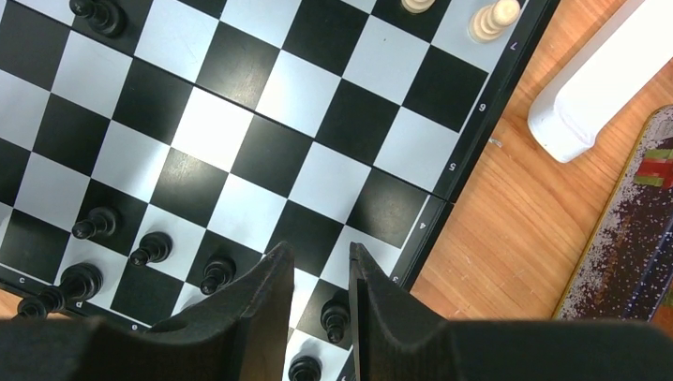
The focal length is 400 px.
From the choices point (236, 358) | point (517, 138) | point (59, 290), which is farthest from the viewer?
point (517, 138)

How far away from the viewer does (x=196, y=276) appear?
0.683ft

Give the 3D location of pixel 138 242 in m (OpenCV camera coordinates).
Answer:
(-0.102, 0.027, 0.206)

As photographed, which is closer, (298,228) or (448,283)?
(298,228)

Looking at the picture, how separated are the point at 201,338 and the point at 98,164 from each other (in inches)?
7.06

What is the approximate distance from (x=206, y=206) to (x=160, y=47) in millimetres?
79

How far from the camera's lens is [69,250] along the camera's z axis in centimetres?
20.7

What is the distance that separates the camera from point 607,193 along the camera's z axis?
21.8cm

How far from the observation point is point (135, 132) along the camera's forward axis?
197 millimetres

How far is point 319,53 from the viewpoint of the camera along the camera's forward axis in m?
0.192

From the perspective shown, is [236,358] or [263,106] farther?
[263,106]

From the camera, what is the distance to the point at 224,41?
0.627 ft

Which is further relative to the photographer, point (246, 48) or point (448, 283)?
point (448, 283)

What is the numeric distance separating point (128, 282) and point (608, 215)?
10.07 inches

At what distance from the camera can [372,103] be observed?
0.640 ft

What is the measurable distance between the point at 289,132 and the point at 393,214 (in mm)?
66

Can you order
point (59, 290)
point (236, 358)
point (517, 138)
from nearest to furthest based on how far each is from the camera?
1. point (236, 358)
2. point (59, 290)
3. point (517, 138)

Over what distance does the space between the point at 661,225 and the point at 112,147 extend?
259mm

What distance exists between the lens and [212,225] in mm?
204

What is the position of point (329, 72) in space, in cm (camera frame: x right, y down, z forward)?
(-0.3, -5.6, 19.3)

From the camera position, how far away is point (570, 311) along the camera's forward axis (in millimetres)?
215

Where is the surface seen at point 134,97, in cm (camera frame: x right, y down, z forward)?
(-9.8, -4.5, 19.5)

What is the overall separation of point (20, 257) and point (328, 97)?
7.10 inches
